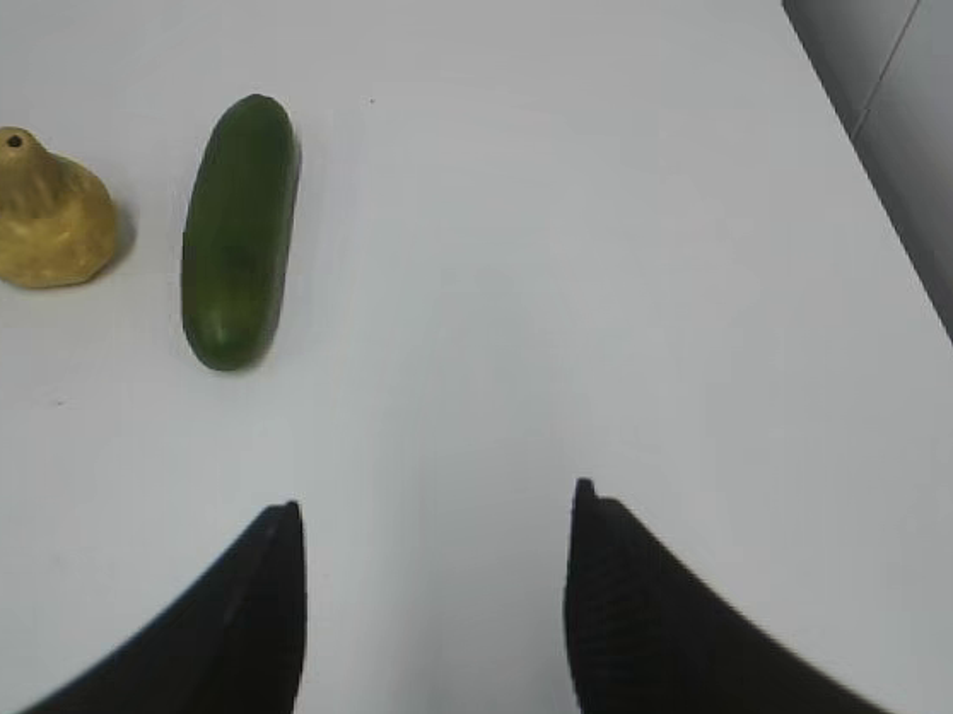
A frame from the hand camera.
Estimate the cucumber @ x=246, y=180's real width, not how big it looks in the image. (in centimeters) No need to be exact. Digits only. 5
Estimate depth: the yellow pear @ x=35, y=214. (in centimeters) No need to be exact. Digits only. 39
